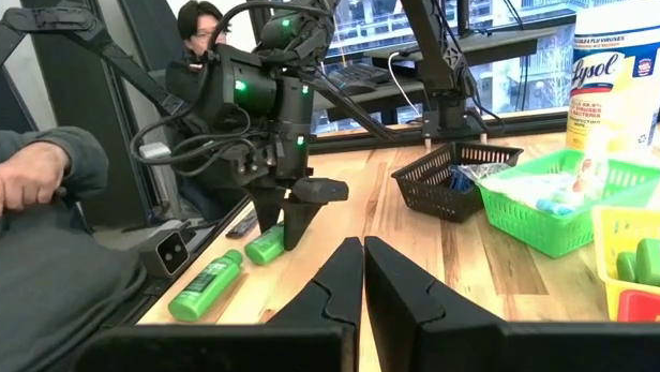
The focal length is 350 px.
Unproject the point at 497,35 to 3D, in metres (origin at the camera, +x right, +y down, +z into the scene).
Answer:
(0.587, -0.525, 1.214)

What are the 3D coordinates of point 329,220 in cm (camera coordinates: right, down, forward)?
(0.0, 4.9, 50.2)

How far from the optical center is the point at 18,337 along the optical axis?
499 mm

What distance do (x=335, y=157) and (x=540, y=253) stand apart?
0.478 m

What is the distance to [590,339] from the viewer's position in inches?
1.37

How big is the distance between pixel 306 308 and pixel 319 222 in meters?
0.440

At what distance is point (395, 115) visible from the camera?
1.098 metres

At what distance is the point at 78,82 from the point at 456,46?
2777mm

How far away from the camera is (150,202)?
9.195ft

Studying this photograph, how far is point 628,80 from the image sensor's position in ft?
1.508

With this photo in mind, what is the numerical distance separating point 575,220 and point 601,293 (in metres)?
0.067

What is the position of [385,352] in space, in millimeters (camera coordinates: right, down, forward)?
(13, 38, 79)

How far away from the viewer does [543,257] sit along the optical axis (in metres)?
0.347

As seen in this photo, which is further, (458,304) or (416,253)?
(416,253)

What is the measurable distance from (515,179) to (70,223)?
0.745 m

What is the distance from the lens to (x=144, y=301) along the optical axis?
0.395m

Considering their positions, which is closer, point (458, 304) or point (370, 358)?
point (458, 304)

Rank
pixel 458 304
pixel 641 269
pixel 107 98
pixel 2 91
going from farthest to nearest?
pixel 107 98 > pixel 2 91 > pixel 641 269 > pixel 458 304

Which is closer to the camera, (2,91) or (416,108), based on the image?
(416,108)

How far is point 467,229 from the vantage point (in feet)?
1.370

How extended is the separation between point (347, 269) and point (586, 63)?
572mm

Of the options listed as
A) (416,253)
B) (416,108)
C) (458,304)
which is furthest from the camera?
(416,108)

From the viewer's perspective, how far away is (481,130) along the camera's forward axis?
693mm
